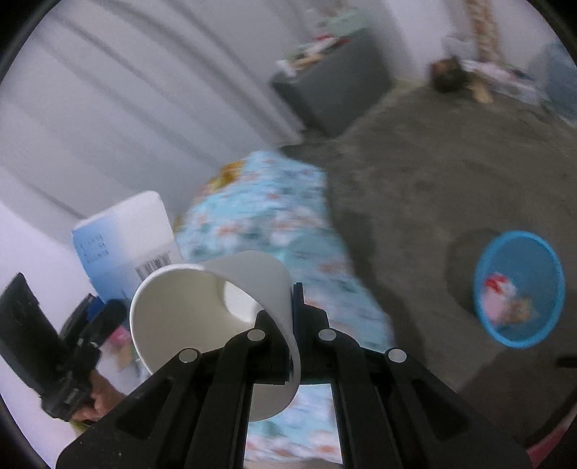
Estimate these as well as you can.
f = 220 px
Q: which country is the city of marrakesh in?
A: morocco
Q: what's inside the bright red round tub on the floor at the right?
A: the tub is blue, not red; it has some pale and pinkish things in it
Q: From where this photo was taken, how far away is the spot at pixel 308,61? Reply in plain English.
A: Close to 82.6 centimetres.
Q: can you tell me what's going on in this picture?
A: a black gripper is close to a white, rounded, hollow object above a long surface covered in patterned cloth, with a dull grey-brown floor beyond it.
